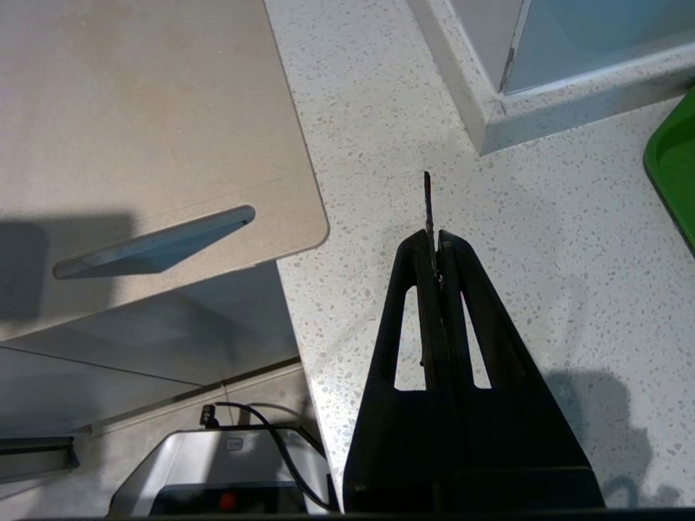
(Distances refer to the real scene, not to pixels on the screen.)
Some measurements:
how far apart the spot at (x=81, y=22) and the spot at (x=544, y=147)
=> Estimated: 15.0 in.
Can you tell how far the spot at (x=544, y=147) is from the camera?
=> Close to 13.0 in.
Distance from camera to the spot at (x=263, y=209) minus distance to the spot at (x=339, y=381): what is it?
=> Around 1.7 in deeper.
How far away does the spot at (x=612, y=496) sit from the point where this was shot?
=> 9.9 in.
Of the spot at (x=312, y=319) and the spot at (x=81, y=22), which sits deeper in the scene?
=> The spot at (x=81, y=22) is further away.
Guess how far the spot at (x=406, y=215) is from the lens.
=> About 12.7 in.
